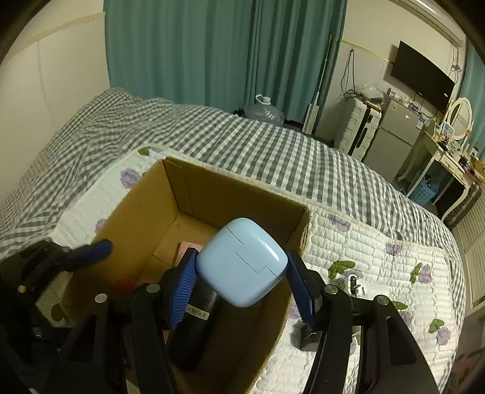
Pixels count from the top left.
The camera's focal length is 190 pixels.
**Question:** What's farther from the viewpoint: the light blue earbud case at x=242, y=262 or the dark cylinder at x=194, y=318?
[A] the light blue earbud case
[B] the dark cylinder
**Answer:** B

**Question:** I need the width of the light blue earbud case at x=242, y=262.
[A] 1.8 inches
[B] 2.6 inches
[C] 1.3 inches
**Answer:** A

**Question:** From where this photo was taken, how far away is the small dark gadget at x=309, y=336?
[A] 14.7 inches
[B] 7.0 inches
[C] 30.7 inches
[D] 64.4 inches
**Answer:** B

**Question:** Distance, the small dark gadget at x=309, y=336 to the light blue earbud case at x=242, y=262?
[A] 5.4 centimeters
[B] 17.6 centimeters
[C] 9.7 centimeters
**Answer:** B

